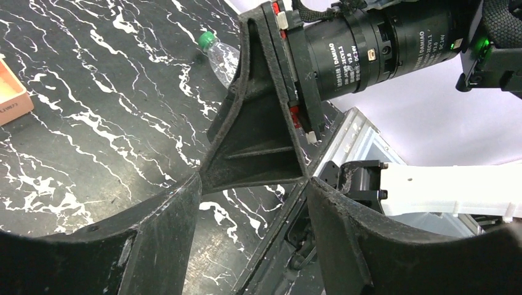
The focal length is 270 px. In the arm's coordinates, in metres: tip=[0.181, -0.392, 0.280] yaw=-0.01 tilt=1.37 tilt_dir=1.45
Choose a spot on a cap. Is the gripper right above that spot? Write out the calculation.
Cap: pixel (207, 37)
Where the gripper would land: (162, 240)
Offset right in the picture ≈ 0.019 m
Offset up in the picture ≈ 0.367 m
Picture right, in the arm's axes = (cos(yaw), sin(yaw)) = (cos(-0.01), sin(-0.01)) = (1.000, -0.010)
Picture up, in the arm's axes = (-sin(yaw), cos(yaw)) = (0.010, 1.000)
Move = offset right * picture right + offset up * picture up = 0.019 * (1.000, -0.010) + 0.367 * (0.010, 1.000) = (0.023, 0.367) m
New position = tip + move = (0.181, -0.392) + (0.023, 0.367) = (0.204, -0.025) m
Length of the move = sqrt(0.023^2 + 0.367^2) = 0.368 m
Lined up (within 0.02 m)? 0.368 >= 0.02, so no
